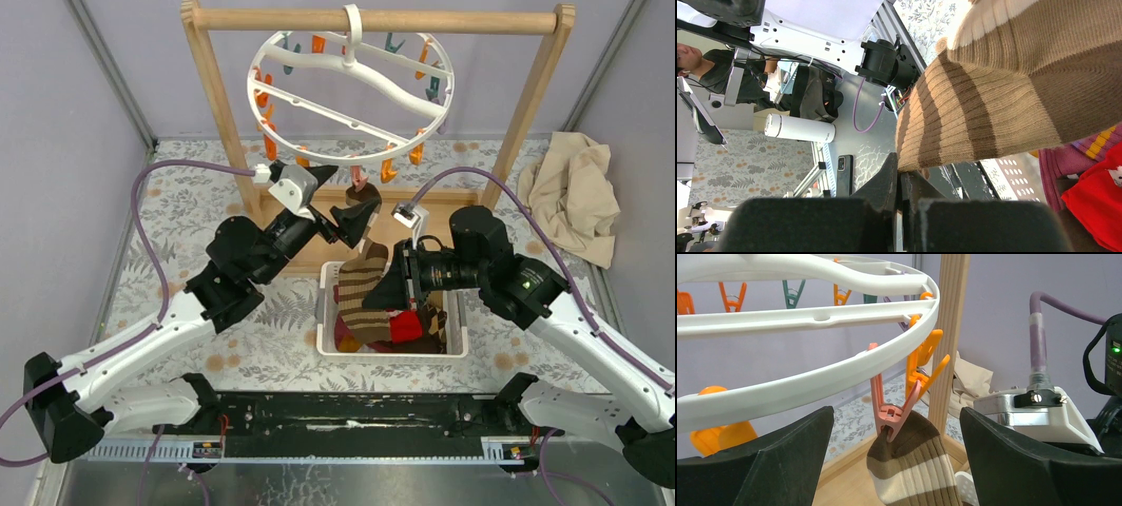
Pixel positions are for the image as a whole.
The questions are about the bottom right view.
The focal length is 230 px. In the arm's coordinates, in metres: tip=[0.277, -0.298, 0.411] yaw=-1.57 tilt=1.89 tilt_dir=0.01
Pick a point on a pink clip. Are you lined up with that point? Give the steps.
Pink clip: at (889, 413)
Where the gripper would land if lowered vertically: (897, 424)
Offset right in the image ≈ -0.006 m
Offset up in the image ≈ 0.006 m
Image right, in the arm's axes = (cos(yaw), sin(yaw)) = (cos(-1.57), sin(-1.57)) = (0.001, -1.000)
Image up, in the arm's axes = (-sin(yaw), cos(yaw)) = (1.000, 0.001)
Move = offset right * image right + offset up * image up = -0.006 * (0.001, -1.000) + 0.006 * (1.000, 0.001) = (0.006, 0.006) m
Target = tip + move = (0.277, -0.298) + (0.006, 0.006) = (0.283, -0.292) m
Distance to move = sqrt(0.006^2 + 0.006^2) = 0.008 m
Lined up (within 0.02 m)? 0.008 < 0.02, so yes
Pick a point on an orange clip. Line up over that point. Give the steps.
Orange clip: at (924, 359)
Where the gripper would land if lowered vertically: (897, 424)
Offset right in the image ≈ 0.021 m
Offset up in the image ≈ 0.060 m
Image right, in the arm's axes = (cos(yaw), sin(yaw)) = (cos(-1.57), sin(-1.57)) = (0.001, -1.000)
Image up, in the arm's axes = (-sin(yaw), cos(yaw)) = (1.000, 0.001)
Move = offset right * image right + offset up * image up = 0.021 * (0.001, -1.000) + 0.060 * (1.000, 0.001) = (0.060, -0.021) m
Target = tip + move = (0.277, -0.298) + (0.060, -0.021) = (0.337, -0.319) m
Distance to move = sqrt(0.060^2 + (-0.021)^2) = 0.064 m
Already lined up (within 0.02 m)? 0.064 >= 0.02, so no
